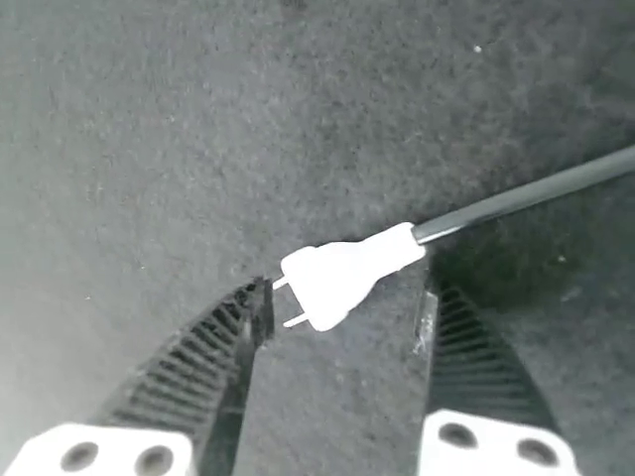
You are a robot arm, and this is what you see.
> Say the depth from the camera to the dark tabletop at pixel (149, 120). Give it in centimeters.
18 centimeters
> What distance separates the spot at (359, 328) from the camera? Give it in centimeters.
14 centimeters
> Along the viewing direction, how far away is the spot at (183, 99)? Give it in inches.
6 inches
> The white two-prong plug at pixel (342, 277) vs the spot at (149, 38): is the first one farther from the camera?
No
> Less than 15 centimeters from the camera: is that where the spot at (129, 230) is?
No
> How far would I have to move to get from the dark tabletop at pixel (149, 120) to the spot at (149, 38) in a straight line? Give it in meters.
0.03 meters
